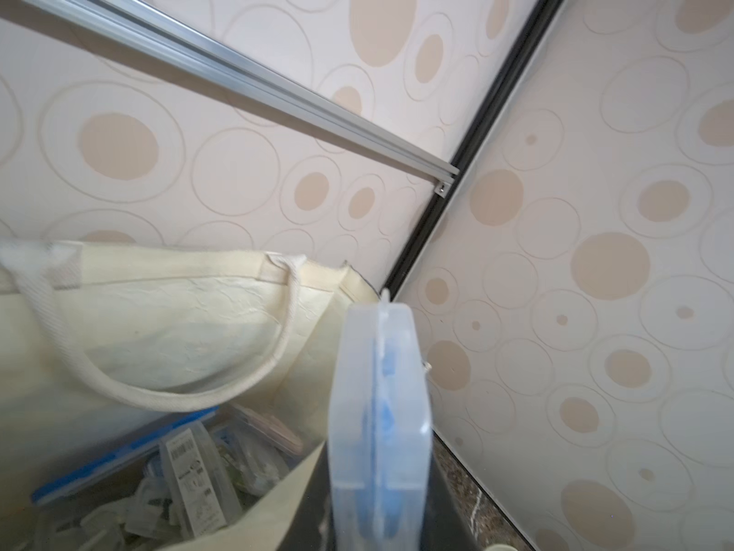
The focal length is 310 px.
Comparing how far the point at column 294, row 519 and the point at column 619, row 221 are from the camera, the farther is the point at column 619, row 221.
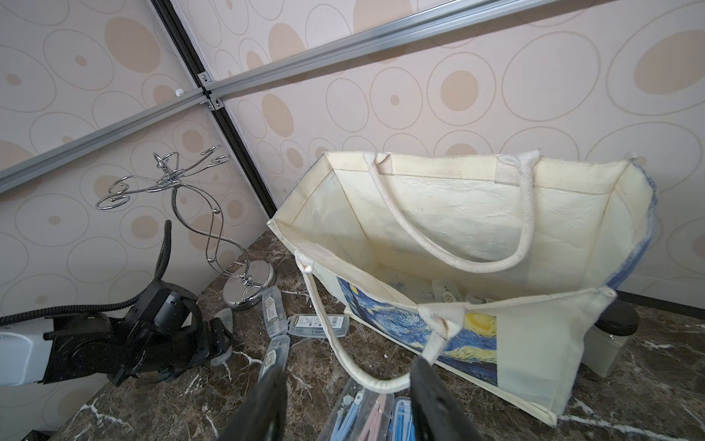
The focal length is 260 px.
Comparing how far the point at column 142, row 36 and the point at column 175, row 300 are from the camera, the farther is the point at column 142, row 36.
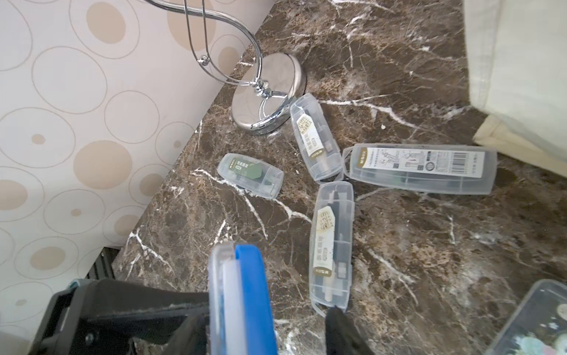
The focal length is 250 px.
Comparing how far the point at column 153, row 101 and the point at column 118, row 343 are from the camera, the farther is the point at column 153, row 101.
